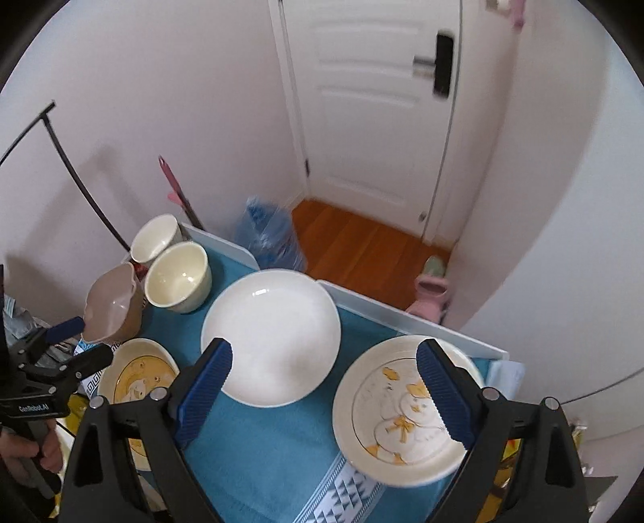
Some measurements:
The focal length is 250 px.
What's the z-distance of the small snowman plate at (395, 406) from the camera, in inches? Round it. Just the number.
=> 9
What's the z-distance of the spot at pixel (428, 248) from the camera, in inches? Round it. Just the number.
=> 45
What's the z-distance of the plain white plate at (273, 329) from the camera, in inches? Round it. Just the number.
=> 11
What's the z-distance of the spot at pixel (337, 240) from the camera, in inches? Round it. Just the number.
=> 48
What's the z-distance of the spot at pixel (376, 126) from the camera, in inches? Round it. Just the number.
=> 33
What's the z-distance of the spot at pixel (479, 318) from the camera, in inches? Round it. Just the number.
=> 14
